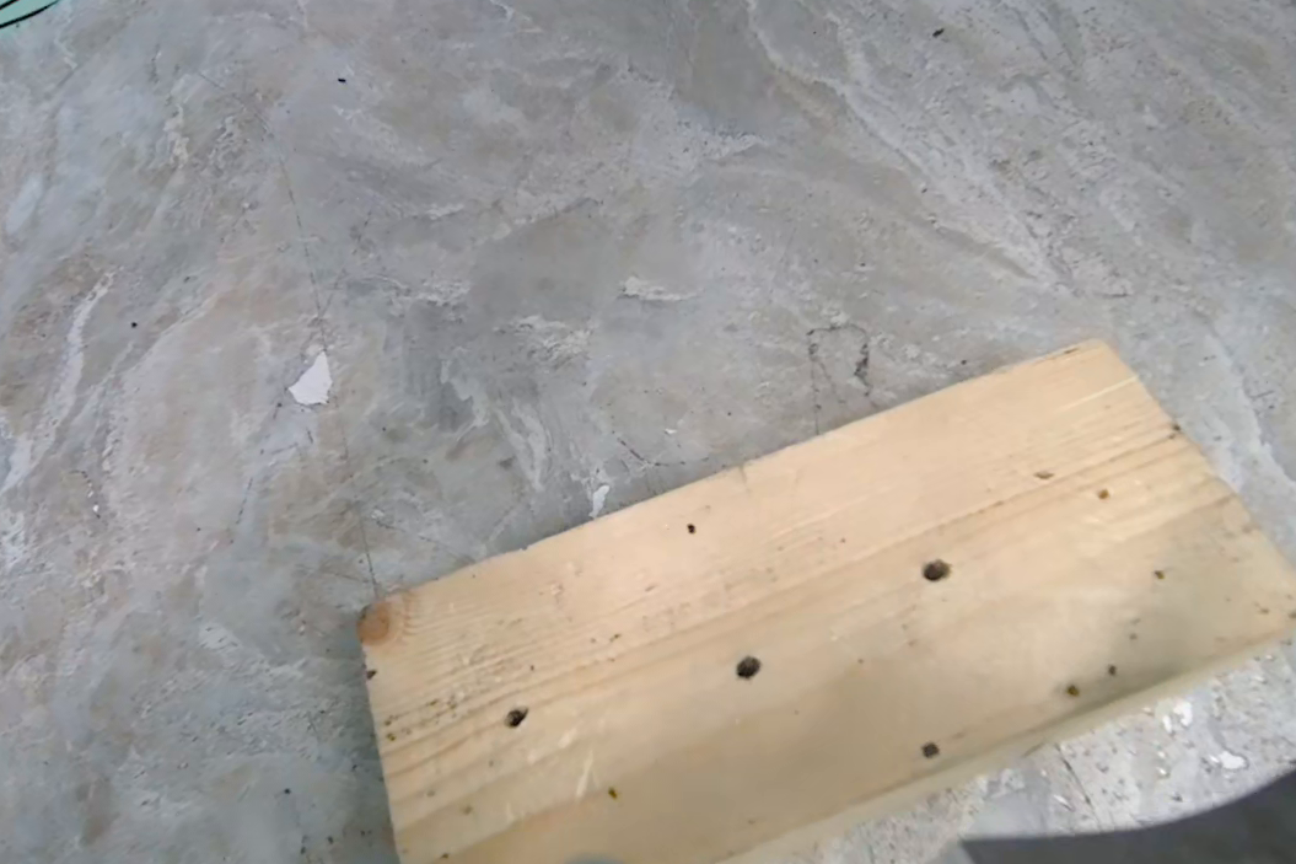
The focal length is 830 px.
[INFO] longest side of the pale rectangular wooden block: 0.202 m
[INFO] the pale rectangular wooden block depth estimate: 0.189 m
